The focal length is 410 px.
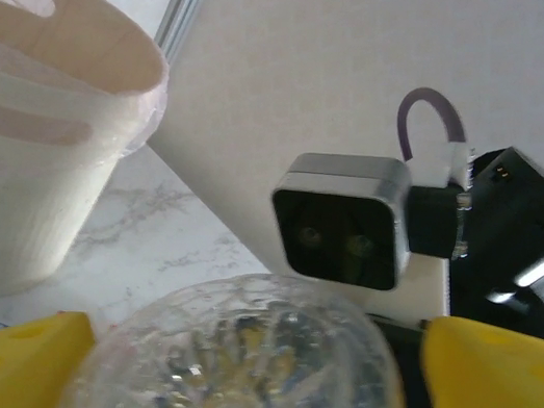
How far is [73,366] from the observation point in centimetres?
8.3

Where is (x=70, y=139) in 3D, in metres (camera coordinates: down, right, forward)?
(-0.053, -0.167, 0.330)

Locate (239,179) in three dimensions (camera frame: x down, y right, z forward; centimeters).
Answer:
(-5.0, -6.6, 83.3)

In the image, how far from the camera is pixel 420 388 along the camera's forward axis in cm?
14.3

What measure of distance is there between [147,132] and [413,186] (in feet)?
1.109

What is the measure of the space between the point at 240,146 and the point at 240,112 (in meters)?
0.065

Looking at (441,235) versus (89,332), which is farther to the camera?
(441,235)

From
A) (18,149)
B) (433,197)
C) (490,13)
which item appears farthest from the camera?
(490,13)

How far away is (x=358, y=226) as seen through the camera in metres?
0.133

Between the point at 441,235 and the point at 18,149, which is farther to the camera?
the point at 18,149

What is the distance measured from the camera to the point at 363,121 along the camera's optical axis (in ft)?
2.254

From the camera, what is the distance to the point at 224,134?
2.708ft

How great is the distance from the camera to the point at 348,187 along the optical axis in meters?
0.130

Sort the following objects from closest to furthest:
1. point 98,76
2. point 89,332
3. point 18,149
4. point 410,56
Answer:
point 89,332 → point 18,149 → point 98,76 → point 410,56

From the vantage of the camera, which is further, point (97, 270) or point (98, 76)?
point (97, 270)

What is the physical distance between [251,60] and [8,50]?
52.9 centimetres

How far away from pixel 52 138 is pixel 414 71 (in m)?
0.509

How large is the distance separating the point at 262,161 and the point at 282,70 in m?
0.174

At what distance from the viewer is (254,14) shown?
734mm

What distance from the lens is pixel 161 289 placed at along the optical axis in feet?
1.954

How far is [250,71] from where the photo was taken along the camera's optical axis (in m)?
0.765

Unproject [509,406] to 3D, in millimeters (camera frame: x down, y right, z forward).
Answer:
(33, 38, 66)

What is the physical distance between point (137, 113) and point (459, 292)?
295 mm
